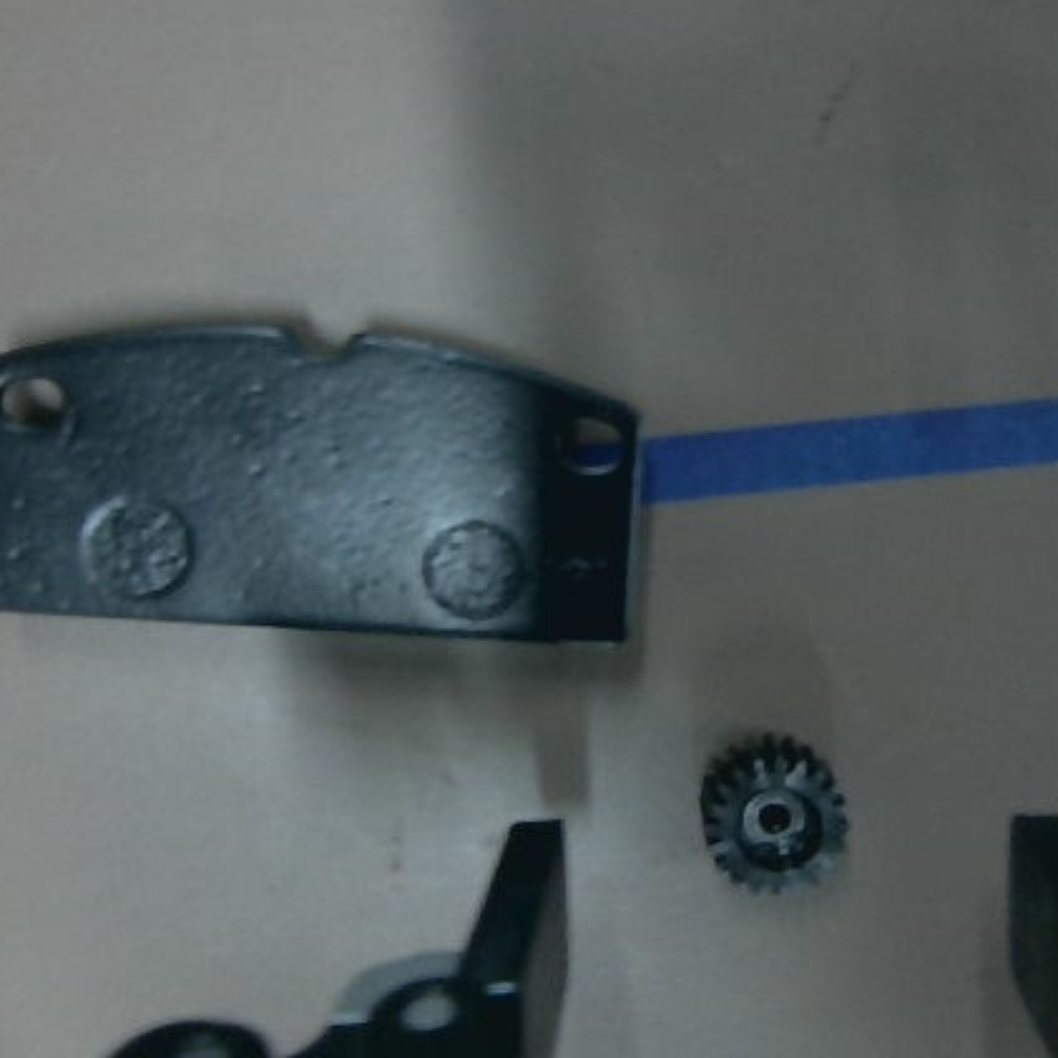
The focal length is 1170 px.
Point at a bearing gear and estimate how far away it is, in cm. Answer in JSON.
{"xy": [770, 800], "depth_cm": 17.7}
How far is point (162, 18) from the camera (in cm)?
16.3
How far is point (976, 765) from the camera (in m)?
0.185
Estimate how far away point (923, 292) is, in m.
0.177
